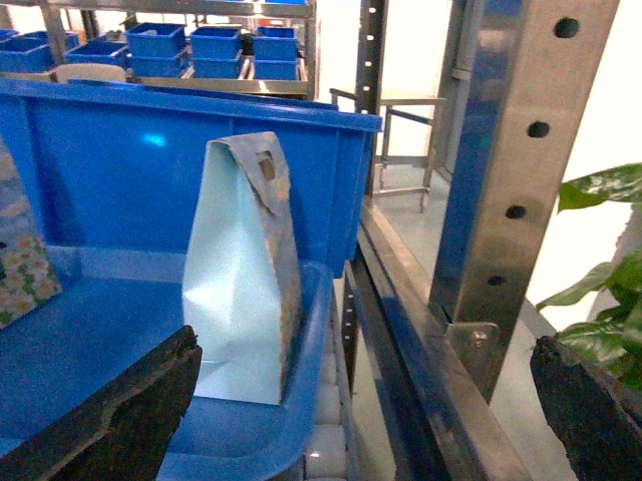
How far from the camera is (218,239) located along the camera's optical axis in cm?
21.1

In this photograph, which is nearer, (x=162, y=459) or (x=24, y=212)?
(x=162, y=459)

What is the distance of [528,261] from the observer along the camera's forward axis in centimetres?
26.0

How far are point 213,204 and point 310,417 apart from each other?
0.12 meters

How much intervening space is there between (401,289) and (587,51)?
0.712ft

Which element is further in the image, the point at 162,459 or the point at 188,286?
the point at 188,286

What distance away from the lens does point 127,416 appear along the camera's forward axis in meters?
0.07

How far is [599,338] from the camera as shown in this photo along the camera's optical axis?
859 mm

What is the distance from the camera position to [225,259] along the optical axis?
0.21 metres

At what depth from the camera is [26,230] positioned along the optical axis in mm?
333

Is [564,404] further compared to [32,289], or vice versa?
[32,289]

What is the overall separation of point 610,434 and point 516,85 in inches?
7.35

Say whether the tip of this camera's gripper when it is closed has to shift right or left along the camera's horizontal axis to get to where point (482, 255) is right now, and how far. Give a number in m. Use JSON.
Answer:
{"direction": "right", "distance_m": 0.089}

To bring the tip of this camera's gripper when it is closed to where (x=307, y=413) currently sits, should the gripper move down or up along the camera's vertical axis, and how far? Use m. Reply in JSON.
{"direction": "down", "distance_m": 0.062}

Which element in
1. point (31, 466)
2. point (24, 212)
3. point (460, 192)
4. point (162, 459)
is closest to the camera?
point (31, 466)

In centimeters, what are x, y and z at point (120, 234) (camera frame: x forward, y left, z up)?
(40.9, 21.2, 1.4)

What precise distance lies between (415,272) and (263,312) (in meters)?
0.22

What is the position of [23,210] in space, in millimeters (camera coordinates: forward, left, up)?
(332, 253, 31)

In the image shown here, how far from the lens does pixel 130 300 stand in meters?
0.36

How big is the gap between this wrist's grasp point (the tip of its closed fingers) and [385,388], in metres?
0.24

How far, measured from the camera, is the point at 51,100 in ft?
1.19

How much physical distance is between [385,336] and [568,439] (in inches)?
11.11

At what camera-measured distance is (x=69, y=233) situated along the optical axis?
1.347 feet

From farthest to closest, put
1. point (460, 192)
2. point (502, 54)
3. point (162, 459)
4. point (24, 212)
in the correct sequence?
point (24, 212), point (460, 192), point (502, 54), point (162, 459)

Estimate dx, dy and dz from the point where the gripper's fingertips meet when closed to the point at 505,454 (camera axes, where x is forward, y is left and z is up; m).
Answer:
(0.103, -0.080, -0.082)

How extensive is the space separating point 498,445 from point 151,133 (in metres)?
0.37

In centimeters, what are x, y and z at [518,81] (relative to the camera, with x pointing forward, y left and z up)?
(20.9, -9.8, 8.7)
